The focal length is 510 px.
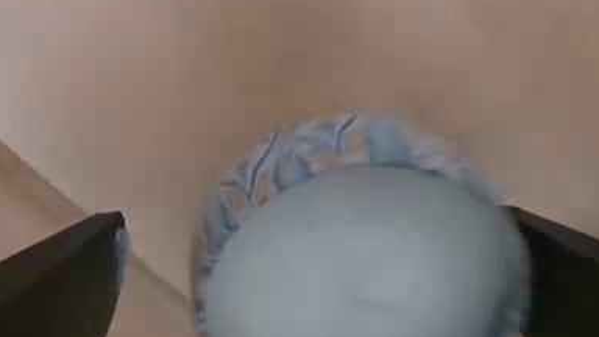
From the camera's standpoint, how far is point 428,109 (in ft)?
0.387

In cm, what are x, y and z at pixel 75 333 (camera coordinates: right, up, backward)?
(-3.7, -2.7, -8.3)

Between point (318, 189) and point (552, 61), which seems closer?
point (318, 189)

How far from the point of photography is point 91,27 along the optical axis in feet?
0.339

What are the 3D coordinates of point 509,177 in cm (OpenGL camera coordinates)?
(5.1, -0.2, -12.6)

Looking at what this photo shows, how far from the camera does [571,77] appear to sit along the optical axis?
119mm

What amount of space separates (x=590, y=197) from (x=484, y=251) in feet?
0.183

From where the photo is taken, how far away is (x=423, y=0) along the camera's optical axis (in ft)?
0.359

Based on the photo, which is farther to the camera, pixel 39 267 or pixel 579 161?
pixel 579 161

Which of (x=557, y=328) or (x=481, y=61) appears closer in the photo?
(x=557, y=328)

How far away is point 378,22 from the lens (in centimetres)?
11.0

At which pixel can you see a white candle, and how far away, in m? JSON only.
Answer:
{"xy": [356, 272], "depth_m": 0.088}

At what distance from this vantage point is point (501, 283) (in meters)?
0.093

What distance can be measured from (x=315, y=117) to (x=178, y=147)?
0.032m

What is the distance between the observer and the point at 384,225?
0.086 metres

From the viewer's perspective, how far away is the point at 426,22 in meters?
0.111

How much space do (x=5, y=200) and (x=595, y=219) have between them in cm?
14.4

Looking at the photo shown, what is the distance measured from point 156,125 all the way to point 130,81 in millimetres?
11
